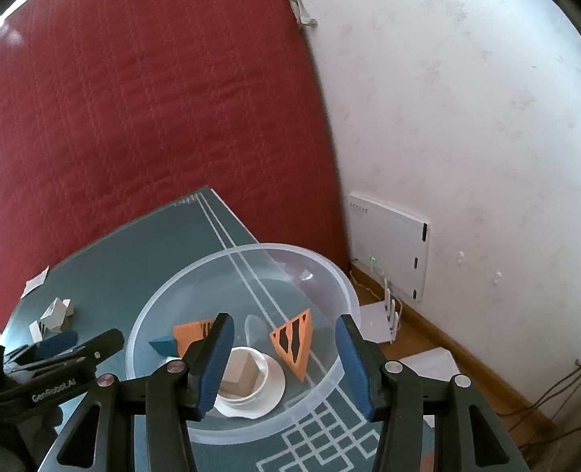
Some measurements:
Can you see an orange striped wedge?
Answer: yes
How far does the camera sit from pixel (385, 148) in metres? Just the number.
Answer: 0.723
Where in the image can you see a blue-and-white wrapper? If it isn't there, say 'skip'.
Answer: skip
Distance between pixel (398, 178) and pixel (277, 211) please
(in metres) Just the number.
Answer: 0.448
